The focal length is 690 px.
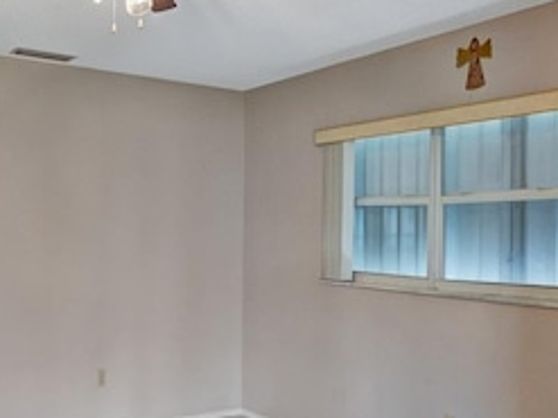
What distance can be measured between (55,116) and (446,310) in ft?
8.78

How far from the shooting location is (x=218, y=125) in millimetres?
5234

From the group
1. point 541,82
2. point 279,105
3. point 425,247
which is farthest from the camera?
point 279,105

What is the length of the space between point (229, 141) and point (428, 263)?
1903 mm

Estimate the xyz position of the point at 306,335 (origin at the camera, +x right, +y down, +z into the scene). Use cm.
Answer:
(16, 86, 472)

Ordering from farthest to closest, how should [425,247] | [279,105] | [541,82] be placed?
[279,105] → [425,247] → [541,82]

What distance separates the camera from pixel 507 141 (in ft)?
12.3

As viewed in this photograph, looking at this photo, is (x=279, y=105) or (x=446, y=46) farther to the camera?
(x=279, y=105)

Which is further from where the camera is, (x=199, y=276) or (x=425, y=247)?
(x=199, y=276)

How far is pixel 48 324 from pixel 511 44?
3.13m

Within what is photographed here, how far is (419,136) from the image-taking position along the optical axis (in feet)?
13.8

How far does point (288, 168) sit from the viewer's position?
16.2 ft

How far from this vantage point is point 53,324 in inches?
171

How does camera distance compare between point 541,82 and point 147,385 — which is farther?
point 147,385

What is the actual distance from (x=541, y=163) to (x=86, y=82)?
279cm

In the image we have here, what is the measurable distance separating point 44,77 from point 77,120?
356 mm

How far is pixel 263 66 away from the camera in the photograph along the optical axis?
4.61m

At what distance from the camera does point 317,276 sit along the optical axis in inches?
183

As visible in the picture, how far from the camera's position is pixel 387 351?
4.15m

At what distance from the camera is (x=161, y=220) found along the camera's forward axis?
16.0ft

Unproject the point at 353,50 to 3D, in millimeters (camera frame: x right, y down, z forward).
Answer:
(417, -942, 4266)

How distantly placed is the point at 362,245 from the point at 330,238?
20cm

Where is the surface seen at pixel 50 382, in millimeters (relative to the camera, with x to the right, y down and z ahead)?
(-1503, 1143, 4318)
